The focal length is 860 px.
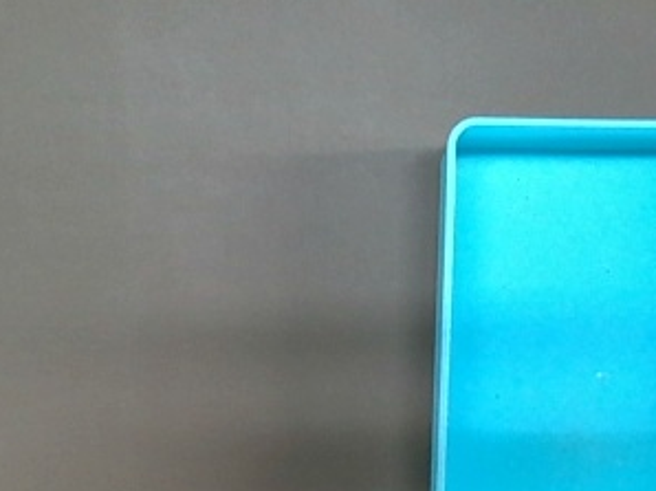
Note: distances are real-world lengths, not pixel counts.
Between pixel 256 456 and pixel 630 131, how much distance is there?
0.310 metres

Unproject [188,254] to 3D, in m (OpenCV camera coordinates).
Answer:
(-0.092, 0.007, 0.561)

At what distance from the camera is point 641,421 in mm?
562

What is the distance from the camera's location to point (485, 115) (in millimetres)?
553

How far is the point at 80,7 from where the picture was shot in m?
0.551

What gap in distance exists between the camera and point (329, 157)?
1.823ft

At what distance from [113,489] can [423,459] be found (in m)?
0.215

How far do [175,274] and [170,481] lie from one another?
0.470 ft

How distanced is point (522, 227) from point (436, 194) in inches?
2.33

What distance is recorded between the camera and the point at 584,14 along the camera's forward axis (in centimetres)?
54.8

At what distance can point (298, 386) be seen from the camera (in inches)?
22.25

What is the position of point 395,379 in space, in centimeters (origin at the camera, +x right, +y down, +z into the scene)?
(4.5, 9.0, 56.4)

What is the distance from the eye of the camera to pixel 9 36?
1.813 ft

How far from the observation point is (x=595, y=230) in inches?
21.83

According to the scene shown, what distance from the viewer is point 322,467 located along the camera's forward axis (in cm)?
56.9

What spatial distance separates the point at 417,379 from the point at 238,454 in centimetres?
13.1

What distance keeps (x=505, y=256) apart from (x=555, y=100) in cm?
10.2

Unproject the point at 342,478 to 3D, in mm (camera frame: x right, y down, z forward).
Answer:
(10, 159, 569)
